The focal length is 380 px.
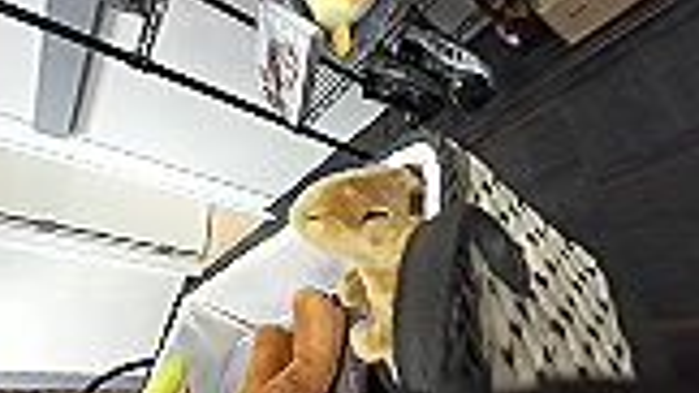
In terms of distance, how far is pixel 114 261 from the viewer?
2.78 m

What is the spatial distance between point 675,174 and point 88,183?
3.20 meters

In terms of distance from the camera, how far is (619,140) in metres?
0.93

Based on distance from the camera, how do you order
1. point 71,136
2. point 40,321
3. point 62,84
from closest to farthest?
point 62,84
point 71,136
point 40,321

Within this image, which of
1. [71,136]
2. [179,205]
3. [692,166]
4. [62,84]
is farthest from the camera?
[179,205]

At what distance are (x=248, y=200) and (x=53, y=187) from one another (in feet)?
5.05

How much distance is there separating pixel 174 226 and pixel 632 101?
10.125ft

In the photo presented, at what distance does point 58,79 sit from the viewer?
4.197ft

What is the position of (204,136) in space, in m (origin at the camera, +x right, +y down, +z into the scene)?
(-0.646, -0.270, 1.663)

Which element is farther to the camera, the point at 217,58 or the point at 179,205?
the point at 179,205

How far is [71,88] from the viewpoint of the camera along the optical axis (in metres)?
1.31

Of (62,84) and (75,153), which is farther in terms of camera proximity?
(75,153)

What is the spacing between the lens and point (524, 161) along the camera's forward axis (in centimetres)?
111.8

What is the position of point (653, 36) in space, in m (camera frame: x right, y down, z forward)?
(0.739, -0.388, 0.930)

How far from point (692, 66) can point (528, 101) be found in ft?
1.24

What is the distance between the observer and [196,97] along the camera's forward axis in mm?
1474

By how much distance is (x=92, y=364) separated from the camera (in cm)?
253.5

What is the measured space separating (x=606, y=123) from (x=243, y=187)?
163.7 centimetres

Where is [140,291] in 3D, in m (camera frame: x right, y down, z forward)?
(-1.610, 0.731, 2.842)

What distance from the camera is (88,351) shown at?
2523 millimetres

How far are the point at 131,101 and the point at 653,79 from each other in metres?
1.68

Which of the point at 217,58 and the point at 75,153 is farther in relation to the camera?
the point at 75,153

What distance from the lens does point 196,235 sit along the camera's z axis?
3.22 meters
